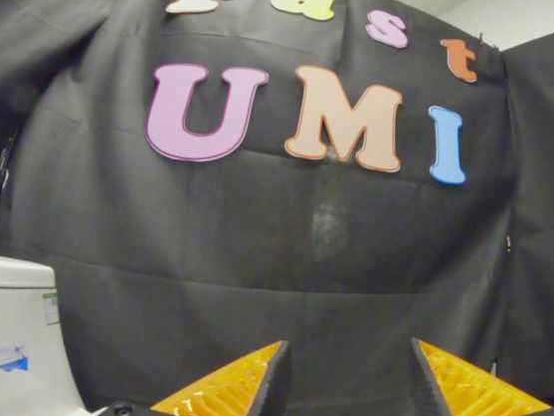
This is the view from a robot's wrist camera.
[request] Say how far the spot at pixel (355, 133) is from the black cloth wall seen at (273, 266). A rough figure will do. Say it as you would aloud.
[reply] Four hundred seventy-four millimetres.
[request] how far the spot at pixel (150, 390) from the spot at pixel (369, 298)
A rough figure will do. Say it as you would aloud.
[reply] Six hundred fifty-six millimetres.
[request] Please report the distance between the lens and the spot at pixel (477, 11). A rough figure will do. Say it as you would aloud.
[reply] One thousand five hundred seventy-seven millimetres.
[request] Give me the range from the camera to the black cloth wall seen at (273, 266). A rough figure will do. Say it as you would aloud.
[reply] Seven hundred ninety-three millimetres.
